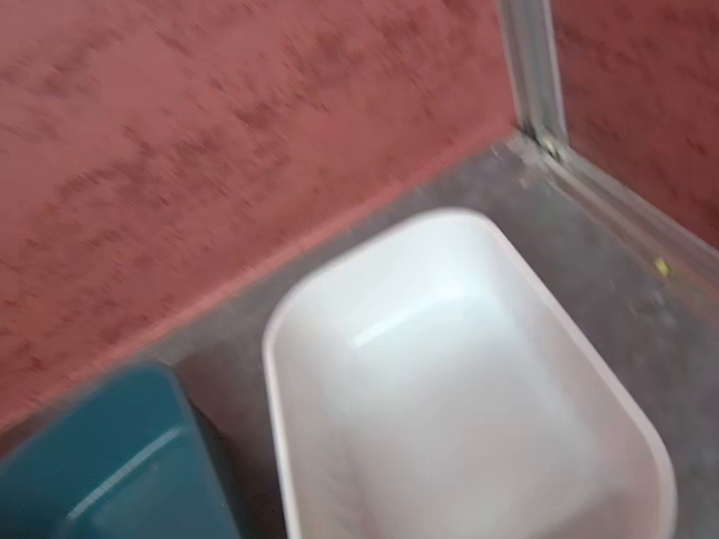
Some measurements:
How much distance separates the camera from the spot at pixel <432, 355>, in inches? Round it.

13 inches

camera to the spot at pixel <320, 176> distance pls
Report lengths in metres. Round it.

0.50 metres

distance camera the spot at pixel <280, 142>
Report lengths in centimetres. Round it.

47 centimetres

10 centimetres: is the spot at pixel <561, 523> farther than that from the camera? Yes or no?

yes

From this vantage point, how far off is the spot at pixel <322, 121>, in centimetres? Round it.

47 centimetres

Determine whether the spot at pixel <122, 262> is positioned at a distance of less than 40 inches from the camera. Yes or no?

yes

